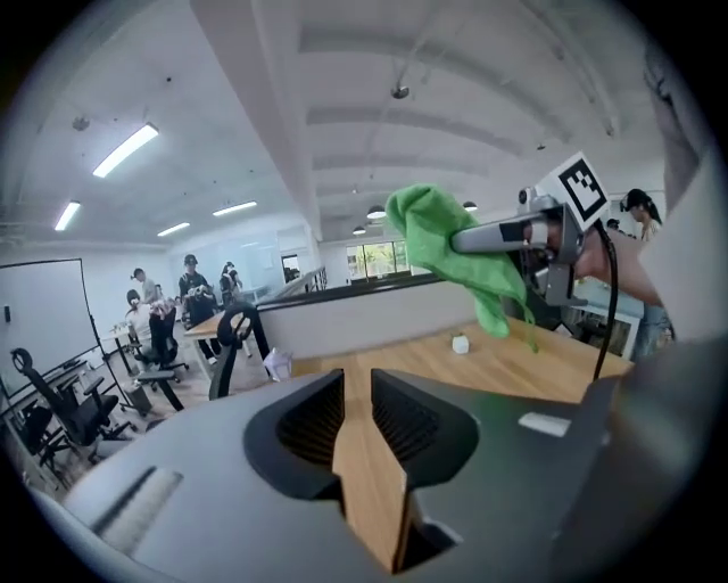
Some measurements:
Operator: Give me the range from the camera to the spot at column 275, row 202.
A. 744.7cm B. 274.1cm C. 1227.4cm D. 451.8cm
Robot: D
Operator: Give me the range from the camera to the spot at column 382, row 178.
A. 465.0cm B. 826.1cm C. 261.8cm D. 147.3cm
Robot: A
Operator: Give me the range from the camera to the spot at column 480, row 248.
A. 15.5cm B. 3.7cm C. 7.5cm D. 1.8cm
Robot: A
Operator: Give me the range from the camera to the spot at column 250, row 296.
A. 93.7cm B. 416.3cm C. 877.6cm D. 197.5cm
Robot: B
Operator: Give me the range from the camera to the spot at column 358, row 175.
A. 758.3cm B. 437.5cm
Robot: B
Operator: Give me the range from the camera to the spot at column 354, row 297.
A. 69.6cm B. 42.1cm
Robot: A
